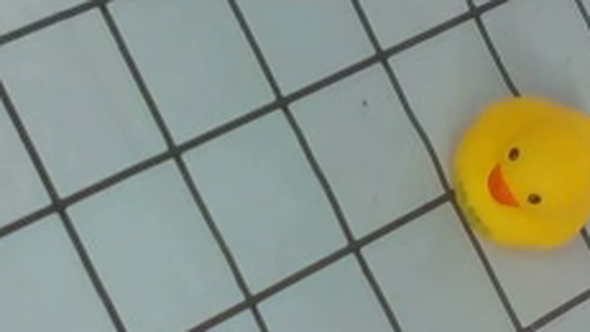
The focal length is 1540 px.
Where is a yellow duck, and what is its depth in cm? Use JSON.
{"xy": [537, 159], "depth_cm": 44.9}
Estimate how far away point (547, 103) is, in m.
0.472
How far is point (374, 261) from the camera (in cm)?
46.3
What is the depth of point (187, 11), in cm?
45.3
